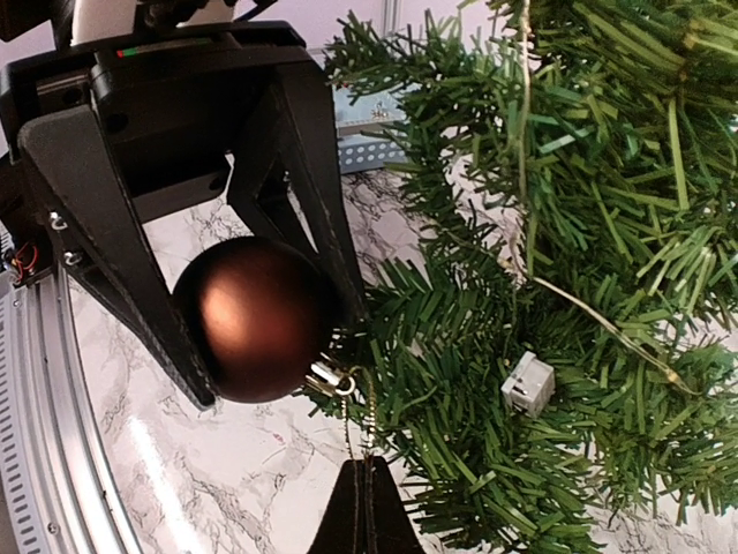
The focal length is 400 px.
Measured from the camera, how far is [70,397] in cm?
29.9

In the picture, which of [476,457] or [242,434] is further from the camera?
[242,434]

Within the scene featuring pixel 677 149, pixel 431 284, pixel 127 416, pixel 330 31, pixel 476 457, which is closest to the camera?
pixel 677 149

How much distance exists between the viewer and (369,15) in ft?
2.497

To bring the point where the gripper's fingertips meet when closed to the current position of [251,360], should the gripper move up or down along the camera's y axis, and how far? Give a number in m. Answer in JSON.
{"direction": "up", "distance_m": 0.031}

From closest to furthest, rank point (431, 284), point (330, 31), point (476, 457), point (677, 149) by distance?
point (677, 149) < point (476, 457) < point (431, 284) < point (330, 31)

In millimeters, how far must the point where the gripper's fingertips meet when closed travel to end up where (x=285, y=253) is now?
62

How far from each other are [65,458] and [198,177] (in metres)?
0.314

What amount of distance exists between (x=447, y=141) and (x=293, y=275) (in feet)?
0.244

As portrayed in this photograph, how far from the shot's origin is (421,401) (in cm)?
12.2

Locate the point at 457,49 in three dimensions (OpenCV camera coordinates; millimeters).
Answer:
(31, -72, 111)

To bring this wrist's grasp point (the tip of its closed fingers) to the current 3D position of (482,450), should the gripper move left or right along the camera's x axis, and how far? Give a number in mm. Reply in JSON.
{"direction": "right", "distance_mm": 41}

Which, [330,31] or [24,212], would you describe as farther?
[330,31]

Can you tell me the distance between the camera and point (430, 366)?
139 millimetres

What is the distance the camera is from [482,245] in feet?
0.587

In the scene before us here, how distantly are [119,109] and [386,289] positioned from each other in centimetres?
11.8

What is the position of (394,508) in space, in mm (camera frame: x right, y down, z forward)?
(7, 46, 69)

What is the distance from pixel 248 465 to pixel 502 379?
0.714 feet

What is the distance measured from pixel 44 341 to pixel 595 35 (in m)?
0.492

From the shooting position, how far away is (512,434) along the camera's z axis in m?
0.133

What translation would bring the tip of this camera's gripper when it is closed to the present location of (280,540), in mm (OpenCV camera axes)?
(-58, 142, 148)

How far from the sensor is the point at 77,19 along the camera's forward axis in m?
0.078

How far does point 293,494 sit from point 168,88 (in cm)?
27.8

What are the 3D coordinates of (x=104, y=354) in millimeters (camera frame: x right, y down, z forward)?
(-249, 78, 328)

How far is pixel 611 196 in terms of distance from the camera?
0.091 metres

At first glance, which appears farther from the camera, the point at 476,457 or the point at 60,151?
the point at 476,457

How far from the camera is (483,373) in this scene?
15.1 centimetres
